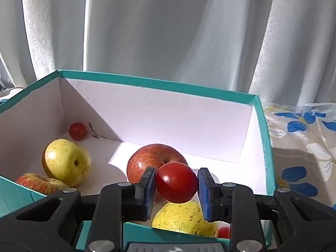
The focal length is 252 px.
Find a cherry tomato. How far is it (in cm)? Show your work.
Pixel: (176, 182)
Endpoints: (176, 162), (176, 203)
Apparent size = 203 - 162 = 41 px
Actual size ≈ 2.1 cm
Depth = focal length × actual size / apparent size = 252 × 2.1 / 41 = 12.9 cm
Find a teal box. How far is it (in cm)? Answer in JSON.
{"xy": [267, 152], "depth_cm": 20.3}
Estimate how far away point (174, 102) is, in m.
0.324
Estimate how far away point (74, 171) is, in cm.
26.4
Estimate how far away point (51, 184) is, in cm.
21.8
